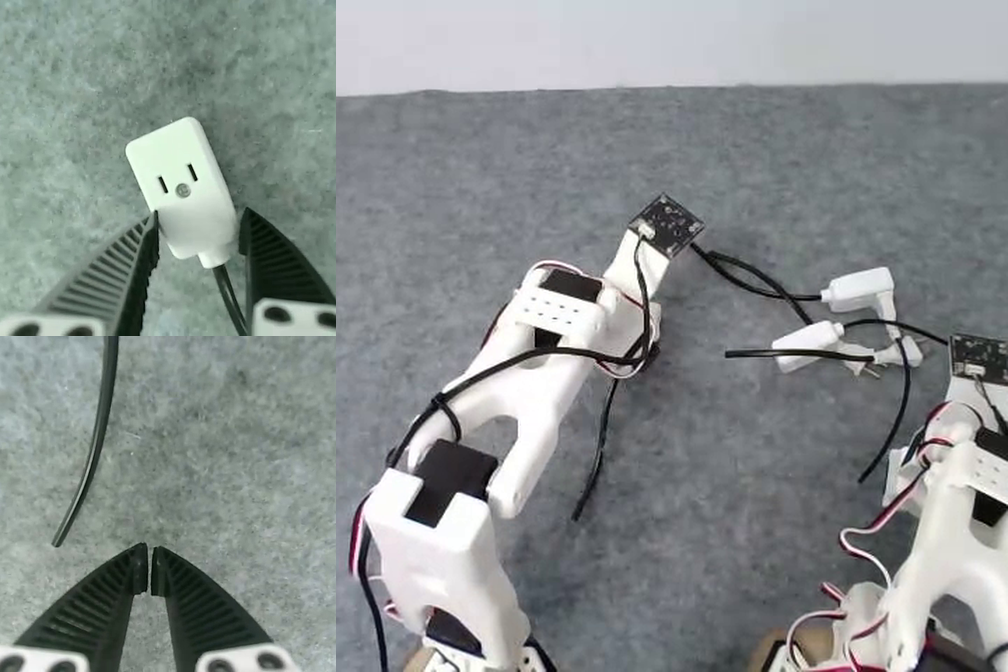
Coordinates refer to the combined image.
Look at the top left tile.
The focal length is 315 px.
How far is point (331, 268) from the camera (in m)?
0.134
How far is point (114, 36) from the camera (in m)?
0.135
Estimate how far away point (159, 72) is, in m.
0.134
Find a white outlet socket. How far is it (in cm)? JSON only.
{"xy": [178, 175], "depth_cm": 11.7}
